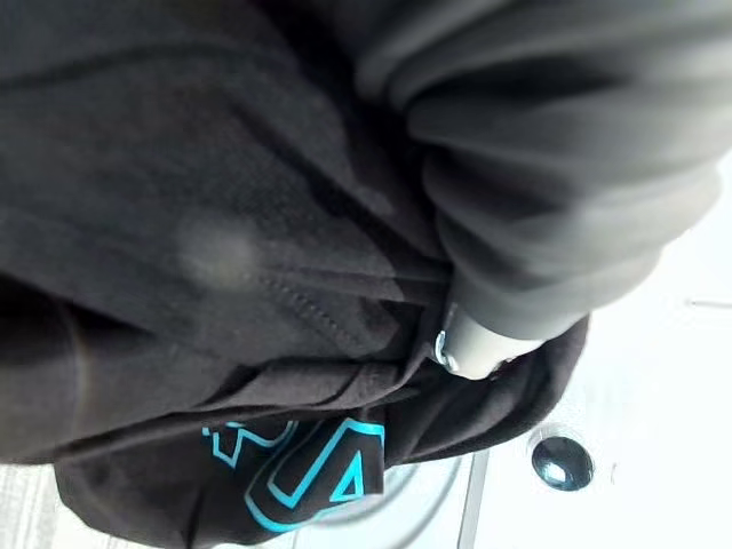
Need to know the nearer one: the spot at pixel column 398, row 79 or the spot at pixel column 301, row 382.
A. the spot at pixel column 301, row 382 B. the spot at pixel column 398, row 79
B
Estimate the camera's range to the spot at pixel column 549, row 262.
A. 4.0 centimeters B. 6.6 centimeters
B
Straight-line distance, the spot at pixel column 398, row 79 to the spot at pixel column 21, row 397?
A. 36.7 centimeters B. 15.8 centimeters C. 24.1 centimeters D. 10.4 centimeters
D
